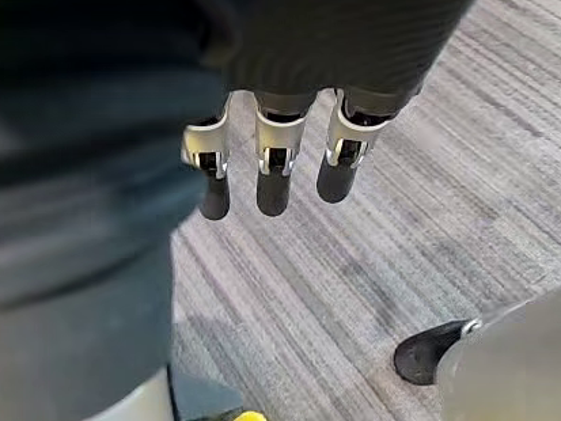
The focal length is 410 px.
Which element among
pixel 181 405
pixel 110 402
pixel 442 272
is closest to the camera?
pixel 110 402

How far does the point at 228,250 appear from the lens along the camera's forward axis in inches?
26.62

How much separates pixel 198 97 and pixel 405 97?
0.07 m

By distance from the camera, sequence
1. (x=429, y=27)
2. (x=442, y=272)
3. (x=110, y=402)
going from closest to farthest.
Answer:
(x=110, y=402) < (x=429, y=27) < (x=442, y=272)

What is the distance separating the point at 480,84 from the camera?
0.64 m

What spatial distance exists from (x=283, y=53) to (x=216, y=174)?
82 mm

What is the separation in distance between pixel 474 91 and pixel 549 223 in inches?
8.61

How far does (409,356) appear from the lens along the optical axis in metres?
0.52

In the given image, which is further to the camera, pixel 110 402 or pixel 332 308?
pixel 332 308

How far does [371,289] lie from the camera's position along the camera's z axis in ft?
1.94

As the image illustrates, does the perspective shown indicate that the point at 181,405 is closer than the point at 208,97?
No

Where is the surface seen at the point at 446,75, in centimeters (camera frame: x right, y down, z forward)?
(25.2, -20.6, 66.4)

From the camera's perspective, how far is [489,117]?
24.52 inches

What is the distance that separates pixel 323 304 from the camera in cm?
60.3

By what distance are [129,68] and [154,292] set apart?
1.28 inches

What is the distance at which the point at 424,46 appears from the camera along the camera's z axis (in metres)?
0.08

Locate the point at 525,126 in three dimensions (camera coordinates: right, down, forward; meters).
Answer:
(0.337, -0.115, 0.605)

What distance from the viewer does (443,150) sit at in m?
0.63

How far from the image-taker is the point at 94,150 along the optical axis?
50 mm

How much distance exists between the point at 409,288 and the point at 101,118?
0.58 meters

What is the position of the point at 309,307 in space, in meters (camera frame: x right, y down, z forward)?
(0.041, 0.144, 0.607)

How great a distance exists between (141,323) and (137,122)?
0.03 metres
